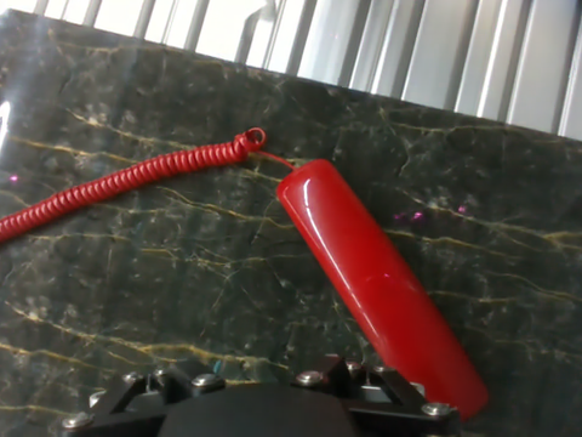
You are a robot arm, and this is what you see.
the handset located at (380, 282) depth from viewpoint = 358 millimeters
distance camera to pixel (124, 317) = 388 millimeters
sensor-to-pixel (389, 247) distance = 366 millimeters
viewer distance to pixel (209, 248) = 396 millimeters
d(pixel (66, 403), the handset located at (380, 282)) = 233 millimeters
3D dist pixel (7, 410) to pixel (92, 352) = 70 millimeters
